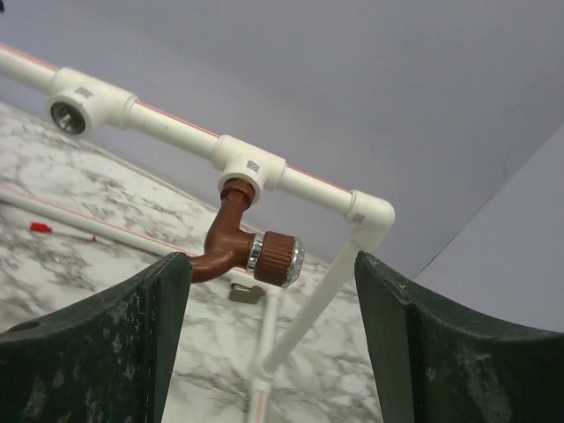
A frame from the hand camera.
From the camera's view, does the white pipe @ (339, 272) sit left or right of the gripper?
right
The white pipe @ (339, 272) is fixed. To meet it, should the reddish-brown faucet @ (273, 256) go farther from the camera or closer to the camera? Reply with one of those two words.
farther
